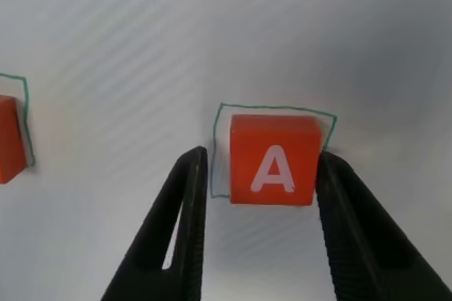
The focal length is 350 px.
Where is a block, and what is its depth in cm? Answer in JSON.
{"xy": [275, 158], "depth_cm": 11.3}
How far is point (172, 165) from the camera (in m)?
0.134
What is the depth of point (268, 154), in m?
0.112
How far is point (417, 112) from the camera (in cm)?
12.0
